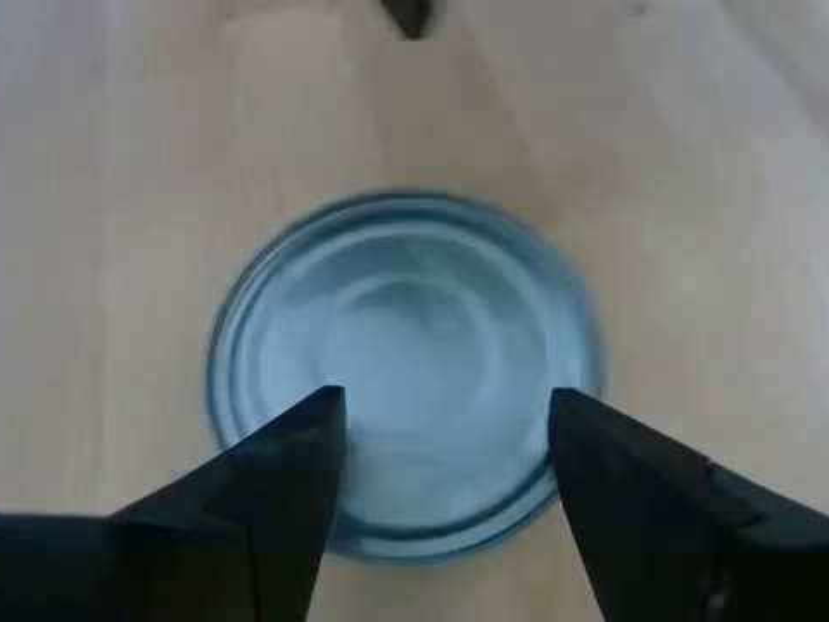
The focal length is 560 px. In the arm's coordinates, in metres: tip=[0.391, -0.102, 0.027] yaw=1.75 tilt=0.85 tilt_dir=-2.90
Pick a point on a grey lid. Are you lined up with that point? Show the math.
Grey lid: pixel (406, 396)
Spot straight below the gripper: (448, 422)
Offset right in the picture ≈ -0.009 m
Offset up in the picture ≈ 0.006 m
Picture right, in the arm's axes = (cos(yaw), sin(yaw)) = (cos(1.75), sin(1.75)) = (-0.178, 0.984)
Picture up, in the arm's axes = (-sin(yaw), cos(yaw)) = (-0.984, -0.178)
Move = offset right × picture right + offset up × picture up = -0.009 × (-0.178, 0.984) + 0.006 × (-0.984, -0.178) = (-0.004, -0.010) m
New position = tip + move = (0.391, -0.102) + (-0.004, -0.010) = (0.387, -0.112) m
Length of the move = √((-0.004)² + (-0.010)²) = 0.011 m
Lined up (within 0.02 m)? 0.011 < 0.02, so yes
